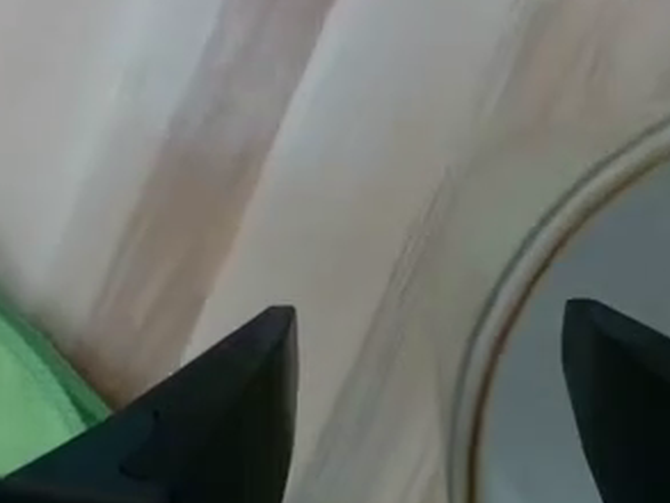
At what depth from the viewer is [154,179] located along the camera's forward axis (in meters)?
0.20

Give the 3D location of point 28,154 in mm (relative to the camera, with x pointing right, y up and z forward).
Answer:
(-82, 26, 200)

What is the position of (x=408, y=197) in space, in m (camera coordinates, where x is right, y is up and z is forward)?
(0.020, 0.015, 0.200)

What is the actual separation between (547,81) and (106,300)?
0.13 metres

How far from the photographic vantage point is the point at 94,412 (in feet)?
0.67

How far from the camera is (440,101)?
196 mm

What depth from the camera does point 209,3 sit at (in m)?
0.19

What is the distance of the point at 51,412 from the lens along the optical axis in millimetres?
200

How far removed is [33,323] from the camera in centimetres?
20.8

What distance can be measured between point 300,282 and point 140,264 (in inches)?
1.73

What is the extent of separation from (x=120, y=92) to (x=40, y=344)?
71 mm

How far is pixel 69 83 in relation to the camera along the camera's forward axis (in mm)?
197

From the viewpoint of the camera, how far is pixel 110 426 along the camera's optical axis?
71 millimetres

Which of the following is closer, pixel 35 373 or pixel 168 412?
pixel 168 412

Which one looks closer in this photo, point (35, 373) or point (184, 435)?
point (184, 435)

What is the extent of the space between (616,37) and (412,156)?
63 millimetres

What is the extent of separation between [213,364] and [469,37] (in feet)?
0.45

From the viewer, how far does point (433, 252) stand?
20.3 cm

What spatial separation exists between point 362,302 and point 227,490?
0.14 metres

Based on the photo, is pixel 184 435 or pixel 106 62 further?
pixel 106 62

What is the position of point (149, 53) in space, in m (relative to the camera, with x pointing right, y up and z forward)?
(-0.049, 0.053, 0.195)
